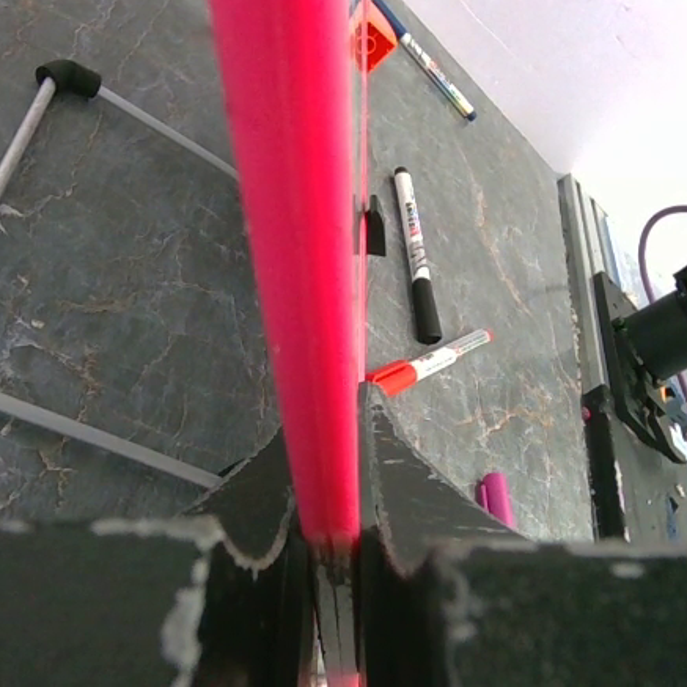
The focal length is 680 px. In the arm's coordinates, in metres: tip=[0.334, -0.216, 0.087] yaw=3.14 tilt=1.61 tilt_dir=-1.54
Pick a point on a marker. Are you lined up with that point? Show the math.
Marker: pixel (422, 290)
Spot straight below the gripper: (152, 531)
Gap right in the picture ≈ 0.130 m
Gap up in the picture ≈ 0.179 m
Picture right, in the arm's axes = (cos(yaw), sin(yaw)) = (cos(3.14), sin(3.14)) = (-1.000, 0.002)
Picture up, in the arm's axes = (-sin(yaw), cos(yaw)) = (-0.002, -1.000)
Move = gap right * picture right + gap up * picture up = 0.130 * (-1.000, 0.002) + 0.179 * (-0.002, -1.000) = (-0.130, -0.179) m
New position = tip + move = (0.334, -0.216) + (-0.130, -0.179) = (0.204, -0.395) m
Distance to move = sqrt((-0.130)^2 + (-0.179)^2) = 0.221 m
Lined up (within 0.02 m)? 0.221 >= 0.02, so no
